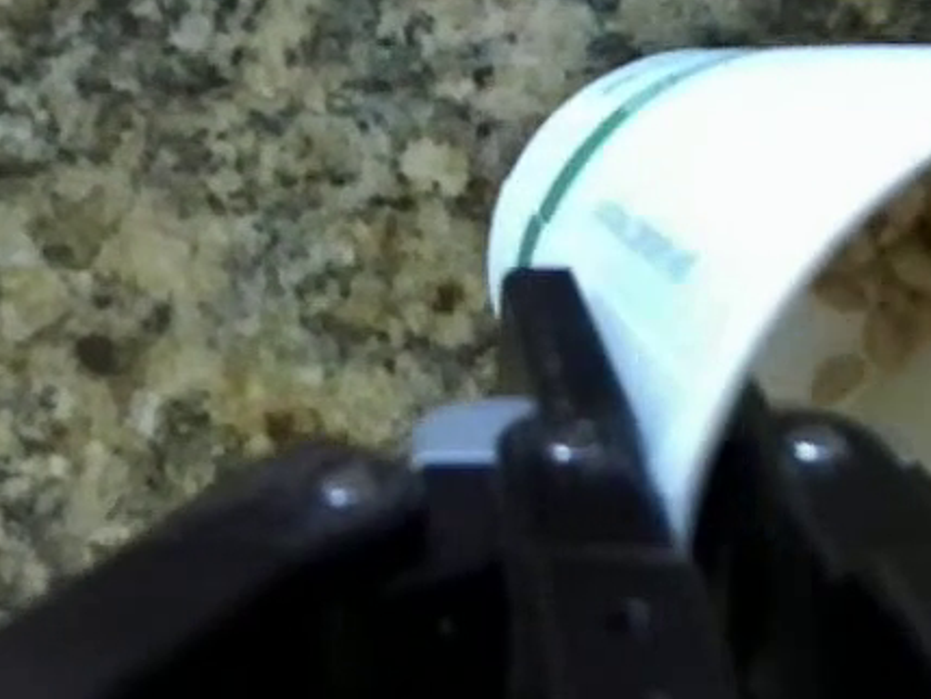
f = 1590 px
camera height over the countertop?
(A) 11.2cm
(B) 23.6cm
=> (B) 23.6cm
